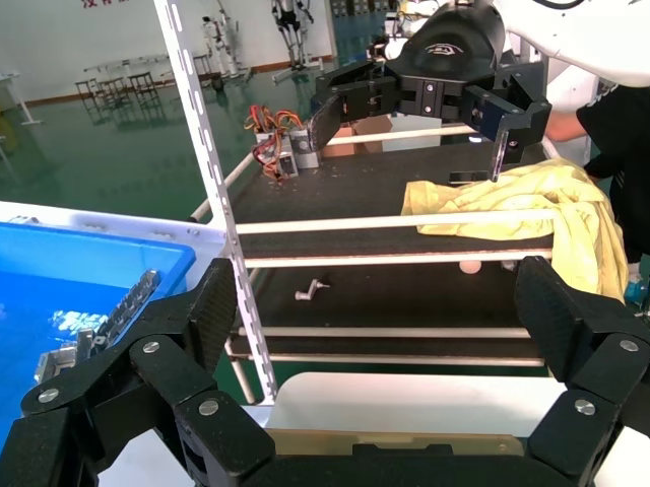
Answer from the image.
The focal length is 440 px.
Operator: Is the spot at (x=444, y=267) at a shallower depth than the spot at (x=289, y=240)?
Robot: No.
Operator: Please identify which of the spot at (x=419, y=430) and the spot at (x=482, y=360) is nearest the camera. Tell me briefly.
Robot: Looks like the spot at (x=419, y=430).
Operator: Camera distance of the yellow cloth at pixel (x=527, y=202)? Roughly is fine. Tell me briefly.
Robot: Estimated at 107cm.
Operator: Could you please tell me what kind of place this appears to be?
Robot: An indoor robotics lab or workshop
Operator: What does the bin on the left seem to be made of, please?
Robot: Blue plastic
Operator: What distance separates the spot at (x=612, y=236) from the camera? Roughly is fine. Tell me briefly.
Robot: Estimated at 106cm.
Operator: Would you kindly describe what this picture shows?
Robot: Black robot grippers are seen around a rack with dark shelves and pale rails, with a yellow cloth draped over it, a bundle of orange wires on top and a blue bin to the left.
